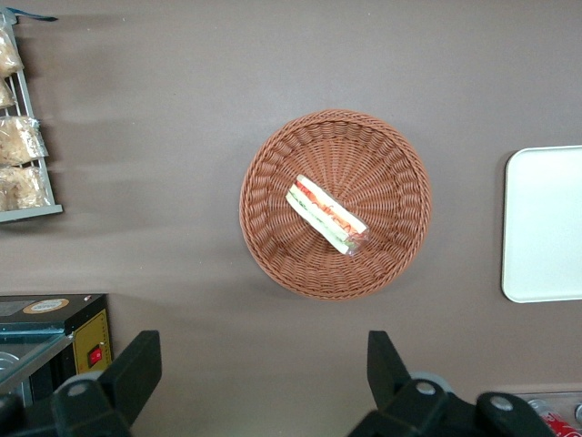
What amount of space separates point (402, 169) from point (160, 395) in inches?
23.09

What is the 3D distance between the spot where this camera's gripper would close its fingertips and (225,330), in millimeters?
498

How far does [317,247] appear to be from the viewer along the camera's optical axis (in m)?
0.599

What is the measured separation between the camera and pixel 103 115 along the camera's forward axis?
1.884ft

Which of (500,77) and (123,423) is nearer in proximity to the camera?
(123,423)

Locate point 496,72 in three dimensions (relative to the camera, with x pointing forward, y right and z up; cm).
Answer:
(56.7, 32.8, 24.4)

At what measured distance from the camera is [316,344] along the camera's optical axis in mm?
634

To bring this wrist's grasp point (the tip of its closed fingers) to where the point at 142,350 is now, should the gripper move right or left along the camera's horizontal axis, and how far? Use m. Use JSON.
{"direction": "left", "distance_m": 0.044}

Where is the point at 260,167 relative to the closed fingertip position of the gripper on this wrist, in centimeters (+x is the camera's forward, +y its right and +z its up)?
(37.9, -3.8, 13.9)

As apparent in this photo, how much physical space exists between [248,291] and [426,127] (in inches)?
16.10

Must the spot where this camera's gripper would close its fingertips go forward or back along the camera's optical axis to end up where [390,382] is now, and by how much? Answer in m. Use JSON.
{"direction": "back", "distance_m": 0.050}

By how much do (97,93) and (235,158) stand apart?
24.5cm

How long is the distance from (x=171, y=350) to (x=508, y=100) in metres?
0.720

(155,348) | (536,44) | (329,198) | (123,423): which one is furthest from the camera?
(536,44)

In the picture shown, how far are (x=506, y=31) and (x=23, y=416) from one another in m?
0.716

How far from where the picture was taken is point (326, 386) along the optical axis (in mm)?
646

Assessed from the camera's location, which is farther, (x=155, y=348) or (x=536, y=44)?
(x=536, y=44)

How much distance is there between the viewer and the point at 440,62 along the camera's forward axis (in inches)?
22.23

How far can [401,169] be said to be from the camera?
21.93 inches

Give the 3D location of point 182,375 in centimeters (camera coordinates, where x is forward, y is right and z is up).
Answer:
(64.2, -20.3, -27.8)

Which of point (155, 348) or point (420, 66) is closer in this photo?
point (155, 348)

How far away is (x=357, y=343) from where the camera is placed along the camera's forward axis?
63.4 centimetres

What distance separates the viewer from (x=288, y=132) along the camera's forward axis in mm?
527

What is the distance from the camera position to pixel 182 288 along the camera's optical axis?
61.8 centimetres

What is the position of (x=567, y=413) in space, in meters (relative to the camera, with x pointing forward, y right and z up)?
(0.653, 0.508, -0.352)

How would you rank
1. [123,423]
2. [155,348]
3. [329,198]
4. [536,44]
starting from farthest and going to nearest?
[536,44], [329,198], [155,348], [123,423]

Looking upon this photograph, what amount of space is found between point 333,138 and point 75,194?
441mm
